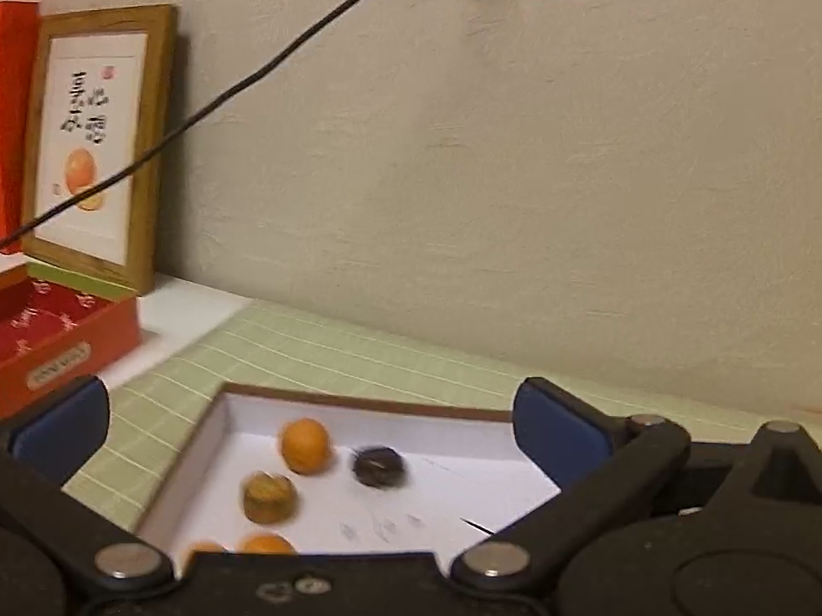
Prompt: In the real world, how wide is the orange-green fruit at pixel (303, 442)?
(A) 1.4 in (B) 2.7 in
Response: A

